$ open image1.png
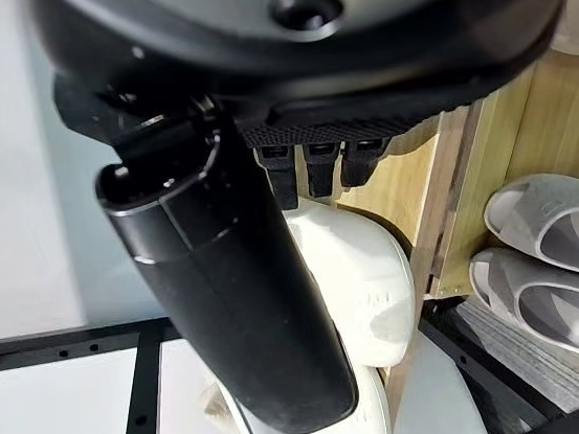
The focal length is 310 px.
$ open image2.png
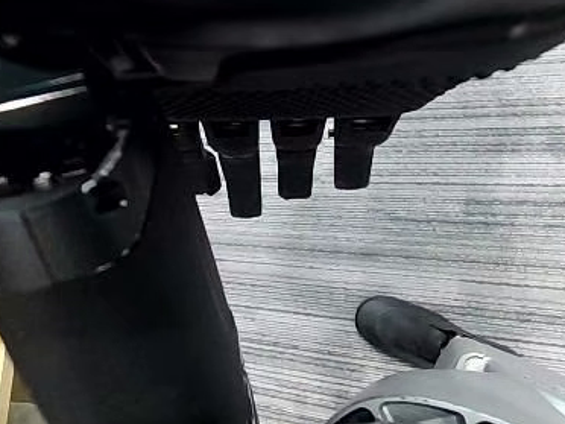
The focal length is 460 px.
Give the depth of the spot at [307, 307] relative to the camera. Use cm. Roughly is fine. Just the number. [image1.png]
8
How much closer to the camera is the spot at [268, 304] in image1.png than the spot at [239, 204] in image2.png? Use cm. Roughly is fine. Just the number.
8
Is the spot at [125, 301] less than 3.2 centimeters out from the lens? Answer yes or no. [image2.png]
No.
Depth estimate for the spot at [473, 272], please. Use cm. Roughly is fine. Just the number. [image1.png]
46
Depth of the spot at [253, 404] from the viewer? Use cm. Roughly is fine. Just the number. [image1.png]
8
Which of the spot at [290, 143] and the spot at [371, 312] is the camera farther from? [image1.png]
spot at [371, 312]
